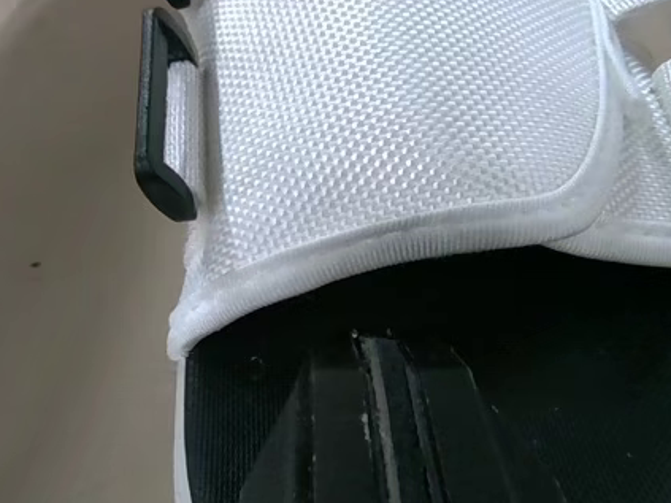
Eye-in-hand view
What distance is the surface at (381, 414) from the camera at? 0.065 meters
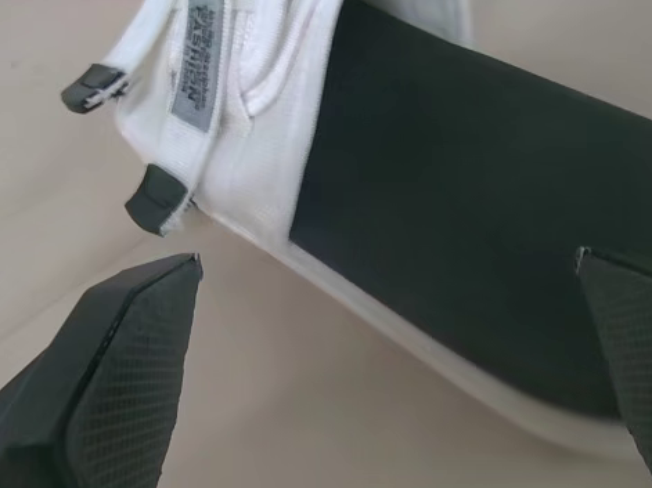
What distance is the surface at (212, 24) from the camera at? 0.146 meters
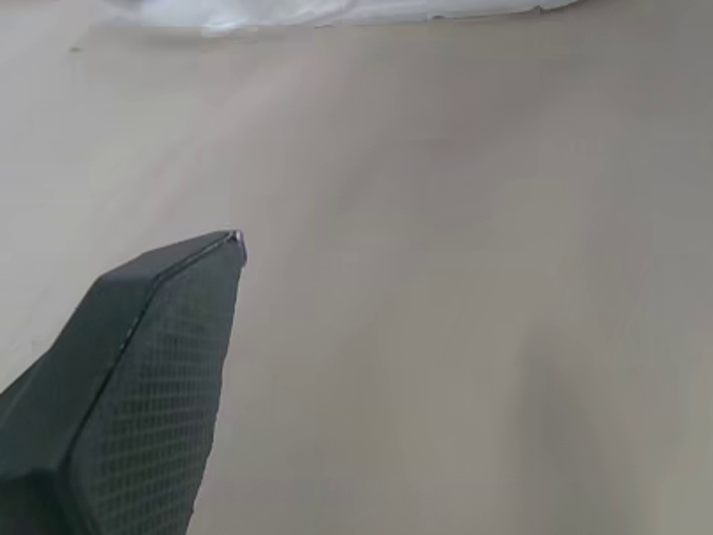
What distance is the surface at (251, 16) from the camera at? 0.321 meters
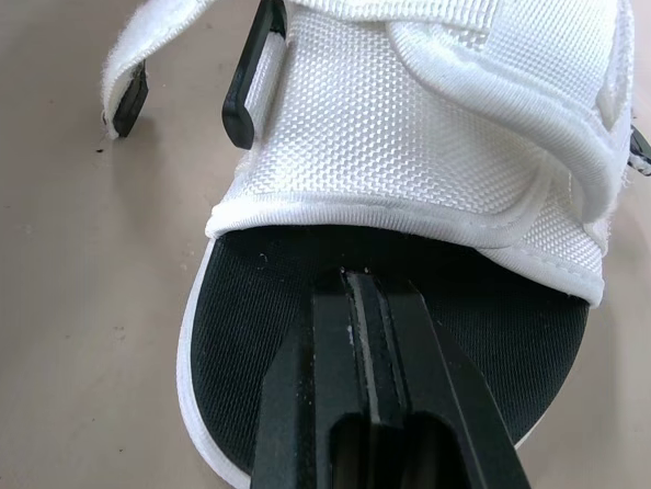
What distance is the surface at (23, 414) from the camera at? 0.092 meters
